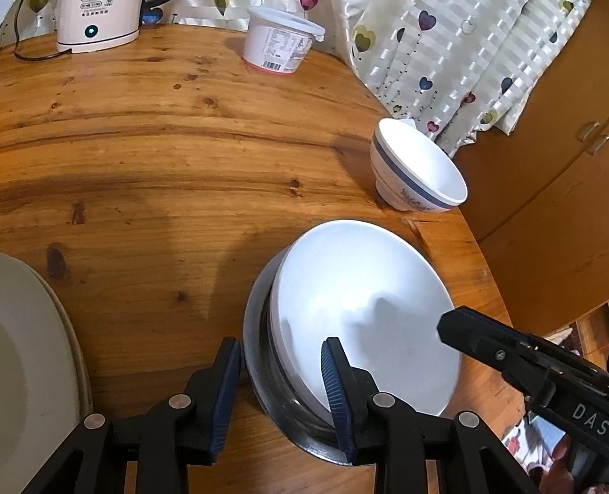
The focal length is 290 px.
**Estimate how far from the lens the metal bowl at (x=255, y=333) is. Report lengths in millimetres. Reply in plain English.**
The depth of the metal bowl at (x=255, y=333) is 120 mm.

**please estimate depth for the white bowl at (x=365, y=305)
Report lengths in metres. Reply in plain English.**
Along the camera's viewing axis, the white bowl at (x=365, y=305) is 0.171 m out.

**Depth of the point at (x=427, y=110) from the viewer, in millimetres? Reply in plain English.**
From the lens, the point at (x=427, y=110) is about 849 mm away.

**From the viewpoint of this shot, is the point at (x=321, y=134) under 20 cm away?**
No.

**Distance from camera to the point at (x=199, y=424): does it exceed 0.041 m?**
Yes.

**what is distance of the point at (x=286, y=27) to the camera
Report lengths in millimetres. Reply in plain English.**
From where the picture was taken, the point at (x=286, y=27) is about 311 mm away.

